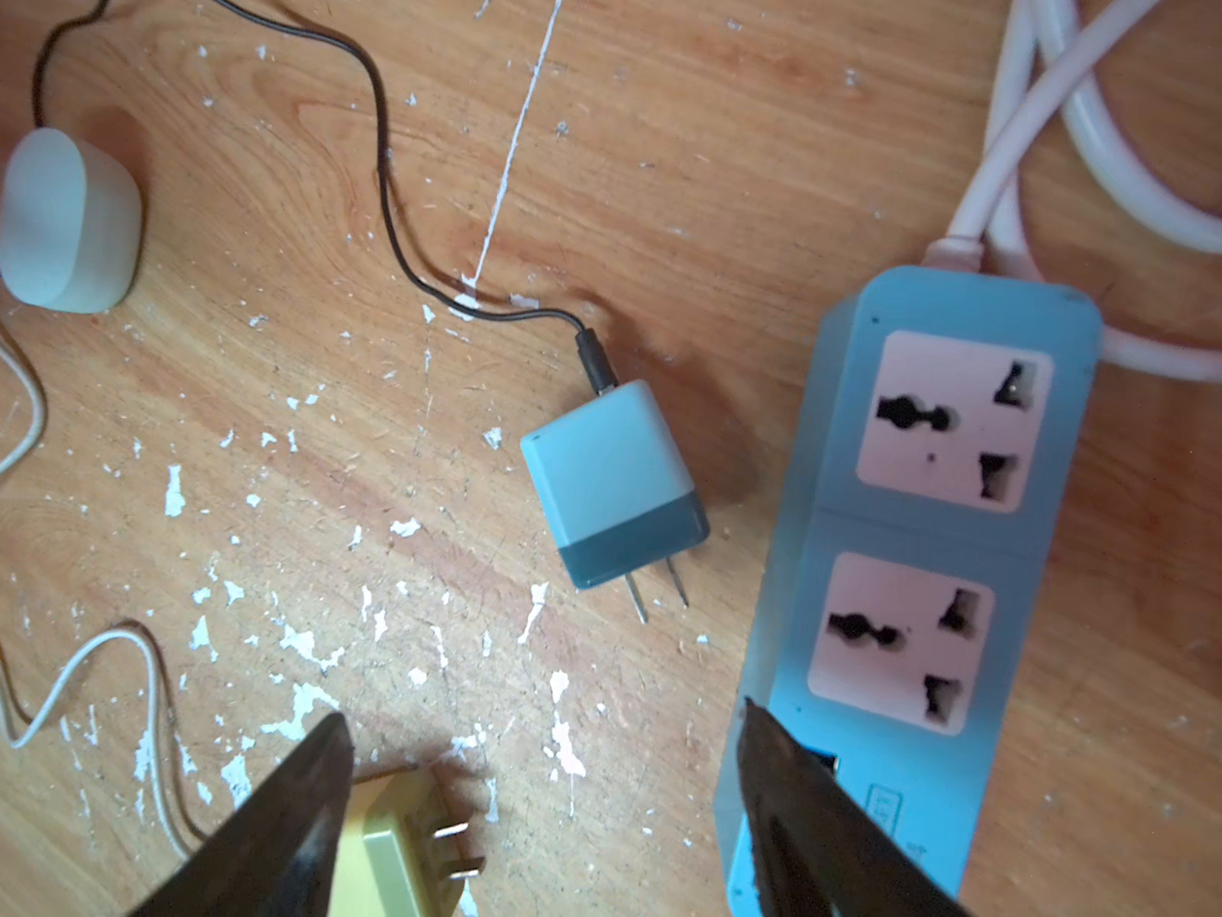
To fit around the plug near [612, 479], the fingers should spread 4 cm.
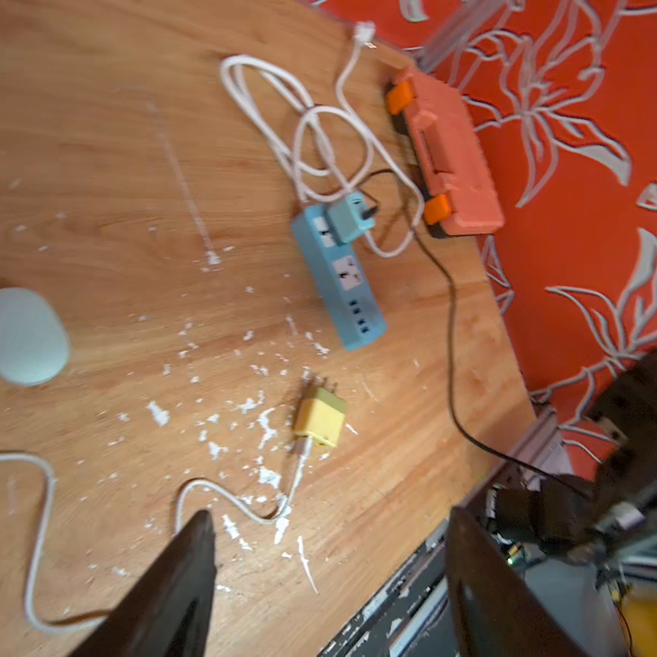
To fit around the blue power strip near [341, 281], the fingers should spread 5 cm.
